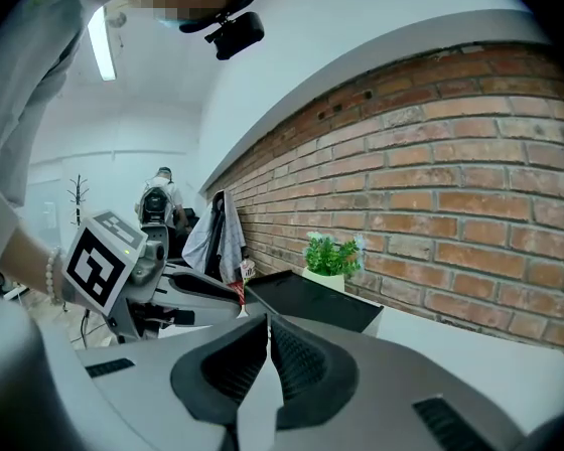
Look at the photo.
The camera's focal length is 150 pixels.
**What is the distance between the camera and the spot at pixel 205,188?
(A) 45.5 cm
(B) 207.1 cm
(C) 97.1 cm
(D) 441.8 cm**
B

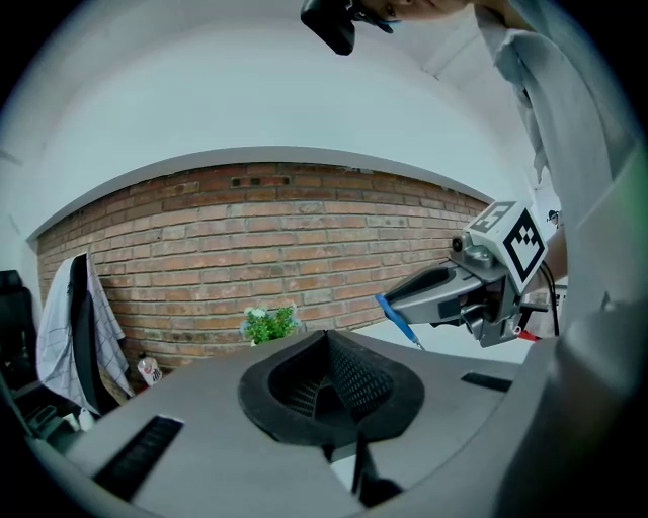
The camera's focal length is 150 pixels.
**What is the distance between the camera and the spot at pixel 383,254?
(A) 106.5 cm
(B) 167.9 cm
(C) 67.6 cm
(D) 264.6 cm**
C

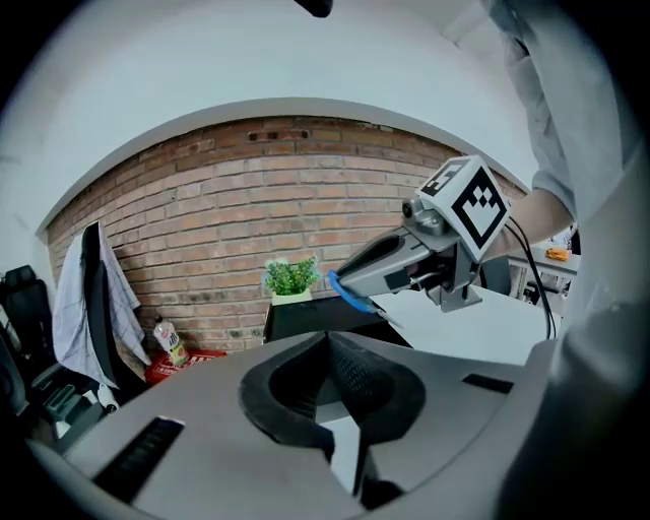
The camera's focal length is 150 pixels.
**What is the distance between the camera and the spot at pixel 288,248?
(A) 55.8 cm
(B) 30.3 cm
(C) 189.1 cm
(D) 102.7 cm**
A

